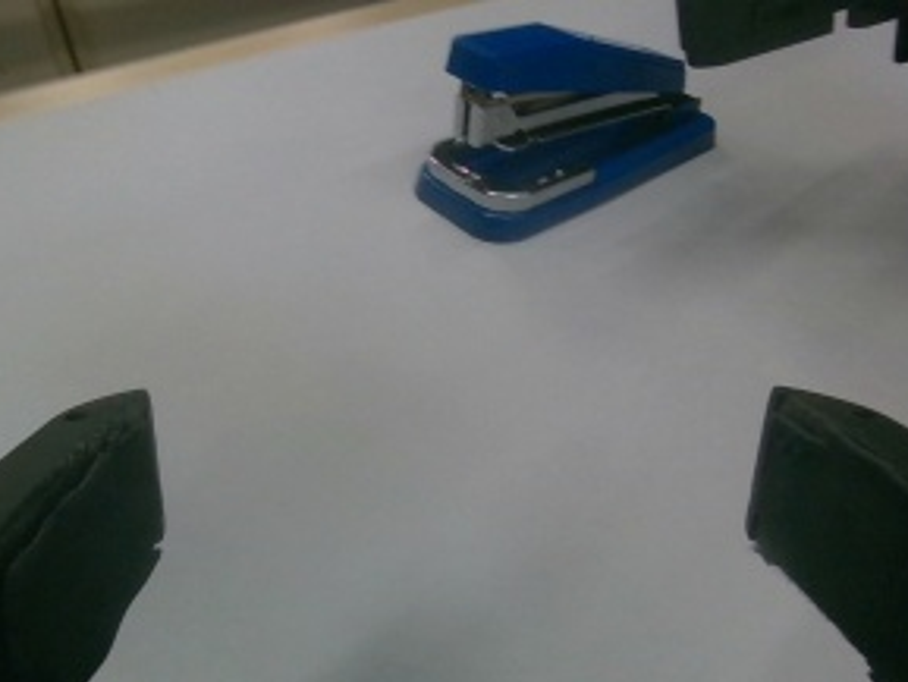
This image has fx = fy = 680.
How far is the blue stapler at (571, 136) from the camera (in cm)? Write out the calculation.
Actual span ≈ 6.8 cm
Edges: (550, 226), (594, 39)
Span in pixels = √((594 − 550)² + (226 − 39)²) = 192 px
Depth = focal length × actual span ÷ span in pixels = 680 × 6.8 ÷ 192 = 24.1 cm
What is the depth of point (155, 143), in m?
0.31
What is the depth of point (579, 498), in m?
0.17
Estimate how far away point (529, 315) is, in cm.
21.8
